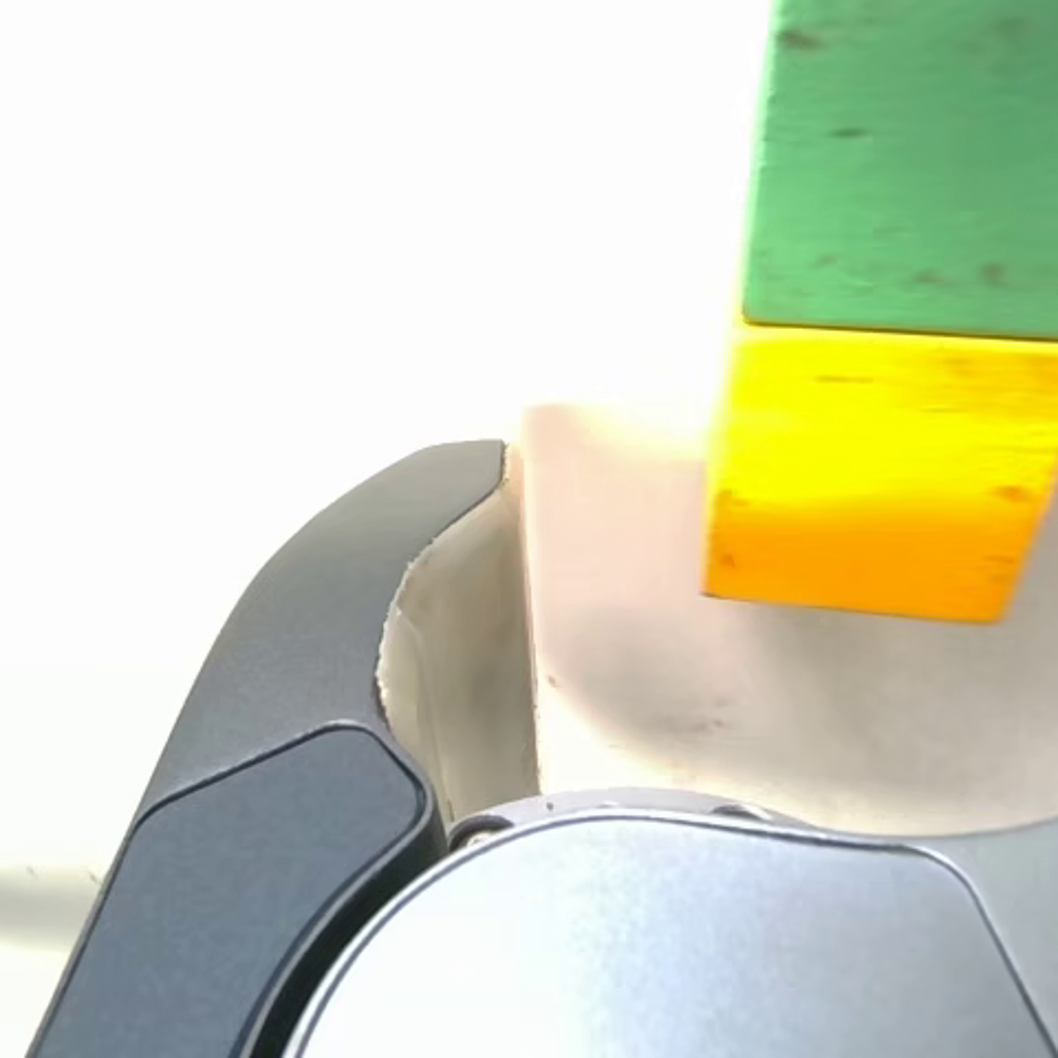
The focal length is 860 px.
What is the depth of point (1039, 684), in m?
0.17
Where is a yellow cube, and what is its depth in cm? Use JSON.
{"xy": [884, 468], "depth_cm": 10.7}
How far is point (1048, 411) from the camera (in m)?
0.10
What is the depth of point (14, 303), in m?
0.17
